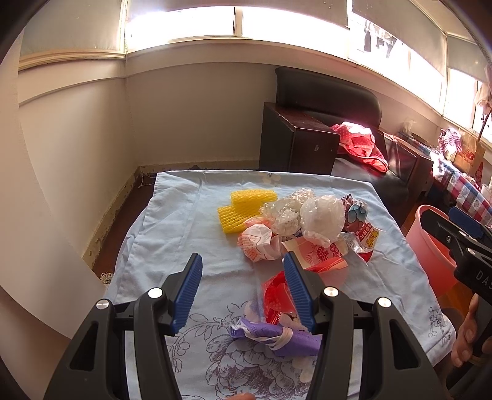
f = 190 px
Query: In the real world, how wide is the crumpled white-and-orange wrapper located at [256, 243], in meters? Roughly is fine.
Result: around 0.06 meters
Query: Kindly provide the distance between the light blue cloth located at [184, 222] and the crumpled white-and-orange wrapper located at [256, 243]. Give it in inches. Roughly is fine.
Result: around 6 inches
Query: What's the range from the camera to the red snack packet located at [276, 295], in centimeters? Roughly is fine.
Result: around 15 centimeters
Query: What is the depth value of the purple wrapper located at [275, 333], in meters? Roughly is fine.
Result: around 0.14 meters
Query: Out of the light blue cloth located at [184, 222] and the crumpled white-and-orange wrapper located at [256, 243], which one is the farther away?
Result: the light blue cloth
